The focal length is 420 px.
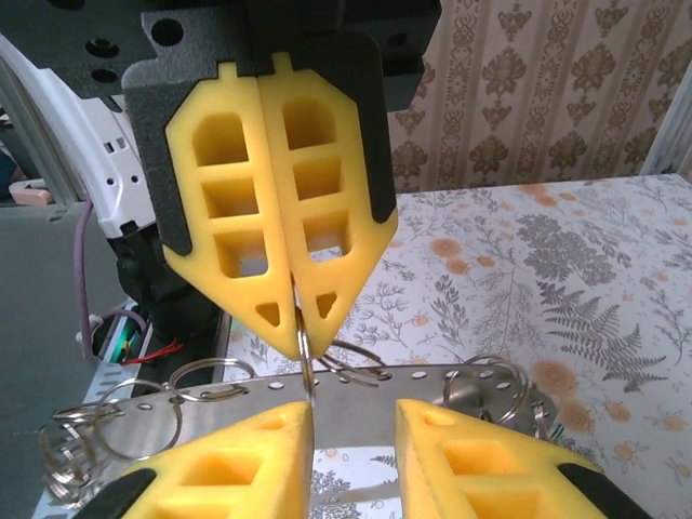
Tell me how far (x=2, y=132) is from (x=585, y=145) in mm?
969

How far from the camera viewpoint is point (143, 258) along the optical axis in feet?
1.169

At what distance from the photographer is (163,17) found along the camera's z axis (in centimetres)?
8.2

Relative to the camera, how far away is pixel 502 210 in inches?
24.65

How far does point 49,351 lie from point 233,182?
0.482m

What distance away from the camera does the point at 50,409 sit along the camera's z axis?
0.396 meters

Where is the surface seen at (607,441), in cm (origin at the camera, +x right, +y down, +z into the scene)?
(21.9, 15.5, 35.4)

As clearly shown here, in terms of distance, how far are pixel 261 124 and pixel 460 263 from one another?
1.575ft

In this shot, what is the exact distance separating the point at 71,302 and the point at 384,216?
21.24 inches

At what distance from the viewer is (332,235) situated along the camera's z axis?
10.3 centimetres

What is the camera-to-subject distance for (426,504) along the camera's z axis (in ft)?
0.202

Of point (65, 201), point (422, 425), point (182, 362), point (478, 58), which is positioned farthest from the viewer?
point (65, 201)

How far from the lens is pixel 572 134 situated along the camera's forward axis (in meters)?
0.716

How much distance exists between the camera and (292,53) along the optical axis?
8.4 centimetres

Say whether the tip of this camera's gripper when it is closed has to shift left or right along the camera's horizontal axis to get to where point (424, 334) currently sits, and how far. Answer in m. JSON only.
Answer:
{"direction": "right", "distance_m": 0.079}

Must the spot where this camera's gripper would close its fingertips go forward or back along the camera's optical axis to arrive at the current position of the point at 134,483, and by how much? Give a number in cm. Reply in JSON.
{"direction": "back", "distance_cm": 3.3}

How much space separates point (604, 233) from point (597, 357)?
9.05 inches

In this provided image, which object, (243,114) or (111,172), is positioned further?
(111,172)

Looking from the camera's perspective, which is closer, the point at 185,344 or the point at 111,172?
the point at 111,172

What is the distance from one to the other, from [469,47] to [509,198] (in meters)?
0.231

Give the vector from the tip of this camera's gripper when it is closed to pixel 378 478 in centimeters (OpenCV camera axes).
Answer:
(2.3, 14.1, 24.5)

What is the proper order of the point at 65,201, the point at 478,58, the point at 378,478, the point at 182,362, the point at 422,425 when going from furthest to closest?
1. the point at 65,201
2. the point at 478,58
3. the point at 182,362
4. the point at 378,478
5. the point at 422,425

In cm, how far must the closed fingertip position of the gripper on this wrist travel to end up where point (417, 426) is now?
2.2

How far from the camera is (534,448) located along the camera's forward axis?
0.222ft

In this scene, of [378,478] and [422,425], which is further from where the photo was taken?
[378,478]

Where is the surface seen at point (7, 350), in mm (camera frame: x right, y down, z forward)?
(-370, 99, 451)

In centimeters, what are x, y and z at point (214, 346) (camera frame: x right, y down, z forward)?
(-14.0, 9.1, 43.9)
